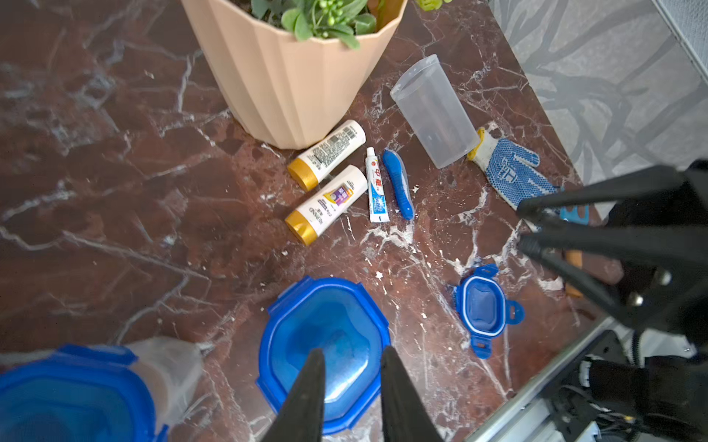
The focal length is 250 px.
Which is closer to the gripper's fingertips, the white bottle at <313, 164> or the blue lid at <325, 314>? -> blue lid
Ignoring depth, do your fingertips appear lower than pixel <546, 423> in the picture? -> no
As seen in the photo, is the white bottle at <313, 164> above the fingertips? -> yes
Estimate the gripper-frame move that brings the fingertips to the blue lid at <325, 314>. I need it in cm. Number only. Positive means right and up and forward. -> (-1.7, -3.7, +5.7)
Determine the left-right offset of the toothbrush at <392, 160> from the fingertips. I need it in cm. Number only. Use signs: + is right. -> +6.1
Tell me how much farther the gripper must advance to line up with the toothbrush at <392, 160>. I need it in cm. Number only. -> 30.9
